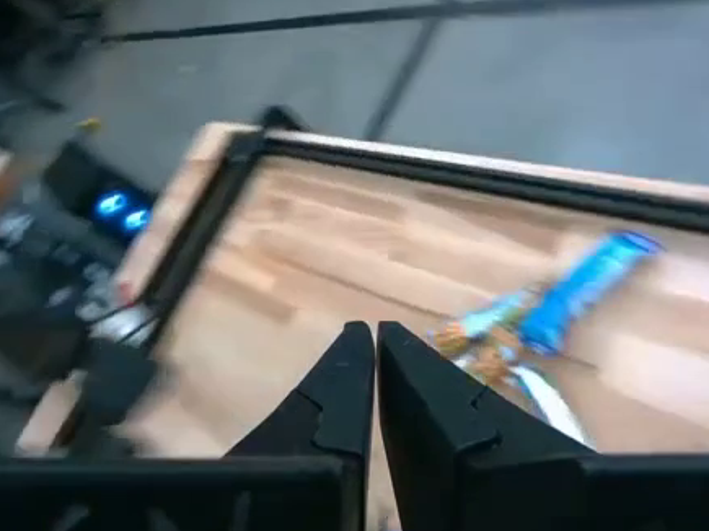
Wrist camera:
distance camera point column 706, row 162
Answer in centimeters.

129 cm

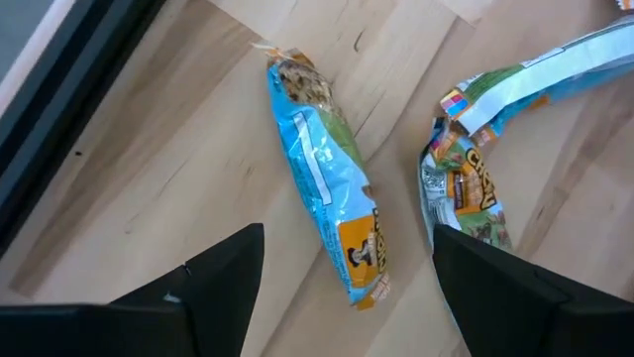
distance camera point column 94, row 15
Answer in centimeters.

14 cm

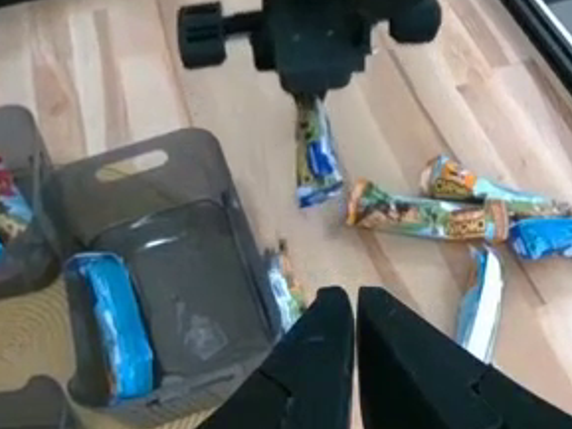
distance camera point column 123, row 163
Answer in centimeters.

50 cm

